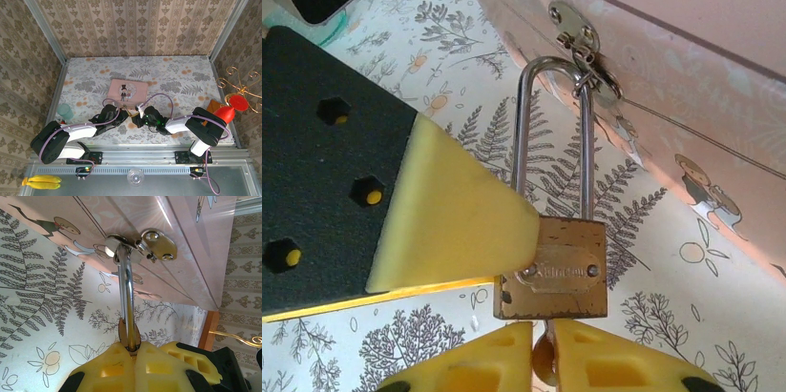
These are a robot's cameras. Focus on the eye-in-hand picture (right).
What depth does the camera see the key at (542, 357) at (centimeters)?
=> 9.0 centimeters
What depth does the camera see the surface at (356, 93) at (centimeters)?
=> 7.4 centimeters
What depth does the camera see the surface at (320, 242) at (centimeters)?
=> 6.6 centimeters
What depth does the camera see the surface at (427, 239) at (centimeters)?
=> 7.2 centimeters
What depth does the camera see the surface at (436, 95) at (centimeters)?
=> 25.0 centimeters
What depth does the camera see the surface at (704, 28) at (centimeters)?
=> 6.6 centimeters
